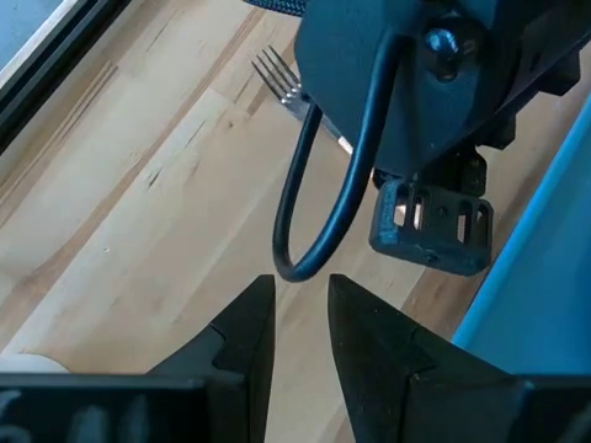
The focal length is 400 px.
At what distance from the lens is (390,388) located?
0.066m

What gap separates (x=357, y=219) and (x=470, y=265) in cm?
13.4

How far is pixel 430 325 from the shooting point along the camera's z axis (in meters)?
0.308

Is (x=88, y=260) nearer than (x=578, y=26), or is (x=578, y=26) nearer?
(x=578, y=26)

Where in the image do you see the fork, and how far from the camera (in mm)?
[276, 71], 326 mm

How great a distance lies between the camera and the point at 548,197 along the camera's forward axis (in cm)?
31.3

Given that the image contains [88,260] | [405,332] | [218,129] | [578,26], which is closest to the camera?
[405,332]

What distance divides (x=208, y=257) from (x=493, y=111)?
235 millimetres

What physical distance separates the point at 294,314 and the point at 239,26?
23.8 cm

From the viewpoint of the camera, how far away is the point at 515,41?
88mm

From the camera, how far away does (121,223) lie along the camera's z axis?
29.4 cm

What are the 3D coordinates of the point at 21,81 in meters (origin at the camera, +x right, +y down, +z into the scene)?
(-0.208, -0.106, 0.288)

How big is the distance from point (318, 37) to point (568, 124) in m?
0.320

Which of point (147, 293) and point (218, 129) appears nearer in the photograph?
point (147, 293)

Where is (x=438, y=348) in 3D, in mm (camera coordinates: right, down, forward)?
(24, 21, 68)

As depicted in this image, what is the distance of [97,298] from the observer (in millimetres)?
283

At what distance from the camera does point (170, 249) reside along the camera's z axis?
295mm

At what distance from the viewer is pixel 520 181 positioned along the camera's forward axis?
13.19 inches
